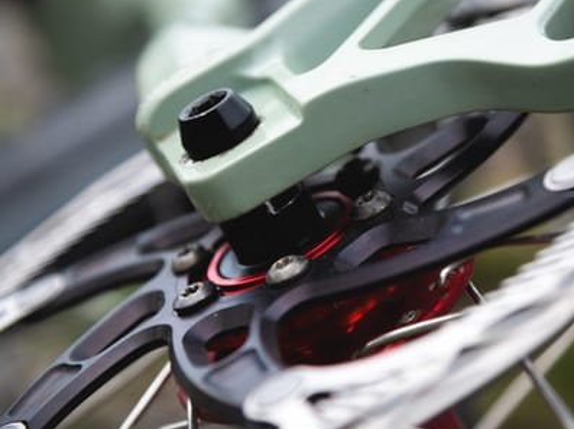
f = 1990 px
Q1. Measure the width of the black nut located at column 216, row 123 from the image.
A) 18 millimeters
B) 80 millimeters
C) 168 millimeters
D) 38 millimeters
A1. A

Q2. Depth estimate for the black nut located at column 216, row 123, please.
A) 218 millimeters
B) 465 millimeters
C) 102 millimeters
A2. B

